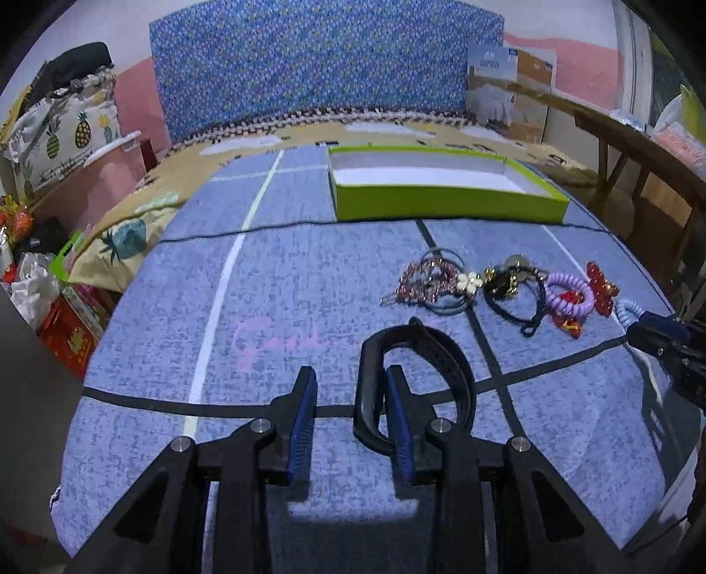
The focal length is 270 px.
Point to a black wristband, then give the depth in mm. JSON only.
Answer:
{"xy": [419, 375], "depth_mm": 127}

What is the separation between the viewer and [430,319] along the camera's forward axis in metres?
0.153

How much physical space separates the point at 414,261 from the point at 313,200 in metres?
0.135

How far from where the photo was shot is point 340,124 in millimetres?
945

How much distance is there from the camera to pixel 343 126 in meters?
0.898

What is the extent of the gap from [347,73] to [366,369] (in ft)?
4.911

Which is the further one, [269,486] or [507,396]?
[507,396]

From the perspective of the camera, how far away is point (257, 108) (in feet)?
3.485

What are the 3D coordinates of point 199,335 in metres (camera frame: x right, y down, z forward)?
(-0.089, 0.019, 0.145)

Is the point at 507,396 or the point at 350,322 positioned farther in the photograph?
the point at 350,322

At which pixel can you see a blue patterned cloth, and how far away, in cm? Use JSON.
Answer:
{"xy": [308, 282], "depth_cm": 17.7}

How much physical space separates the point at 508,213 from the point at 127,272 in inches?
27.81

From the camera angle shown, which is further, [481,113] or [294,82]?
[481,113]

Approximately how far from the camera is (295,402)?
91 millimetres

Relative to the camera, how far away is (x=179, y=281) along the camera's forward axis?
0.585 feet

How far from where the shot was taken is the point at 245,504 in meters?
0.046

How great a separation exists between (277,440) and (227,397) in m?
0.061

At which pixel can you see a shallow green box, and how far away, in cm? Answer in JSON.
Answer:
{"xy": [446, 188], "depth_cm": 21.2}

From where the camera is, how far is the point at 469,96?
109.4cm

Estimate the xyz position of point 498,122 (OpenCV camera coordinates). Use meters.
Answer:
(0.758, -0.918, 0.995)
